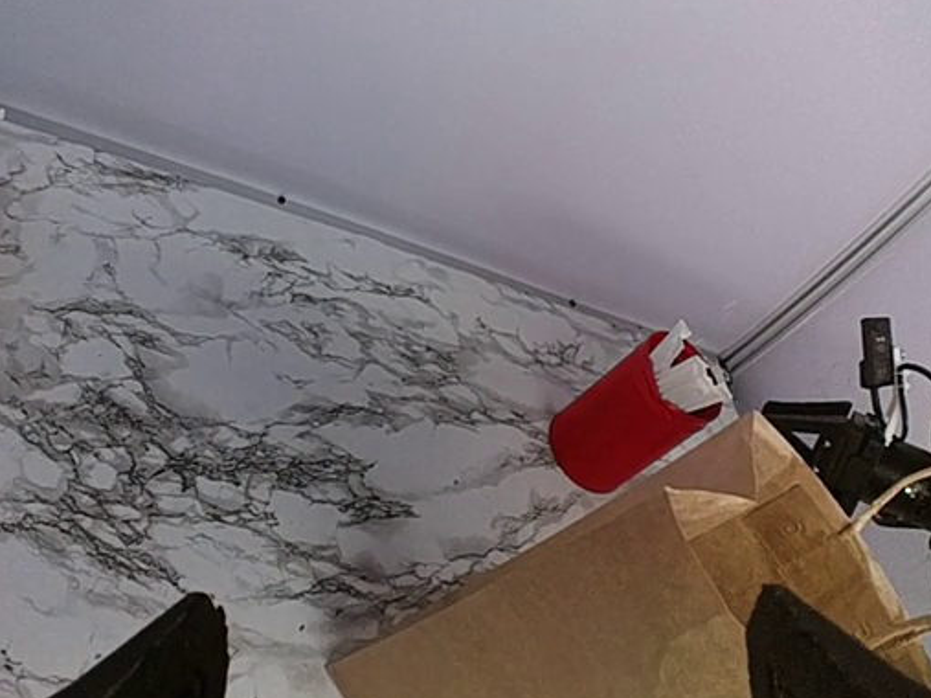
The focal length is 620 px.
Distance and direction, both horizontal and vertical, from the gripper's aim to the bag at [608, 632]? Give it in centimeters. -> Slide 4.9 centimetres to the right and 11.8 centimetres down.
